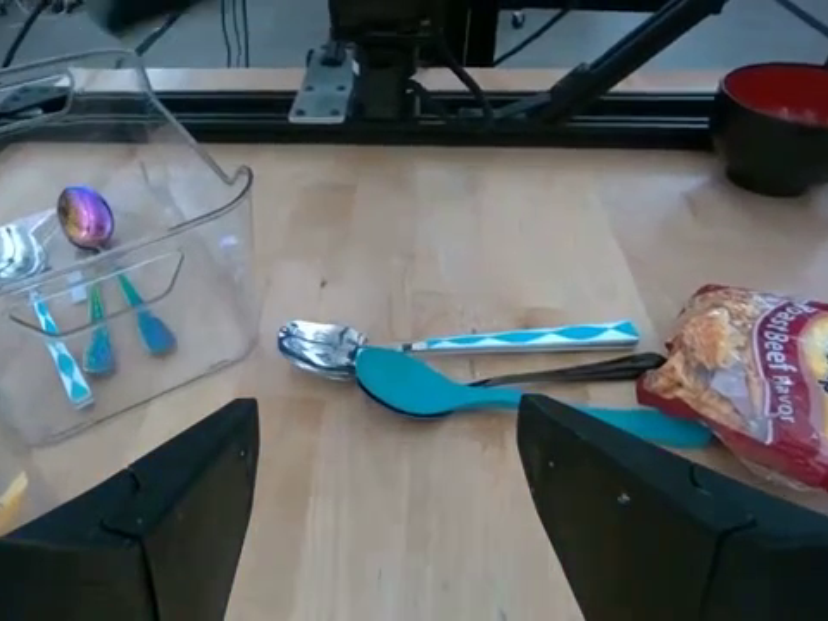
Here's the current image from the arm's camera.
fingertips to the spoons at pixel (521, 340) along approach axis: 18.9 cm
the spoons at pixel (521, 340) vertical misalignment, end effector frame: 6.3 cm down
